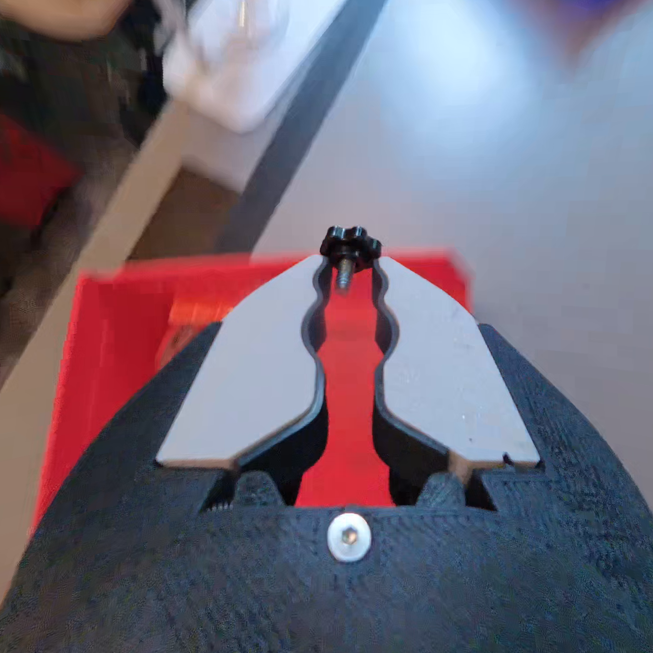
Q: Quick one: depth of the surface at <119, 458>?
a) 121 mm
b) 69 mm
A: b)
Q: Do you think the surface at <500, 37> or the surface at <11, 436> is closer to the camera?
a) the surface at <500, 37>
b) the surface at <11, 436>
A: a)
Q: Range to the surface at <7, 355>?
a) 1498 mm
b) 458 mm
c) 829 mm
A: a)
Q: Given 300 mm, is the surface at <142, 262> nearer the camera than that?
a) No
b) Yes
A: a)
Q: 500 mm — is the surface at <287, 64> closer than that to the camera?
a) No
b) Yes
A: b)
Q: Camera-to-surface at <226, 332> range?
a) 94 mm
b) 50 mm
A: a)
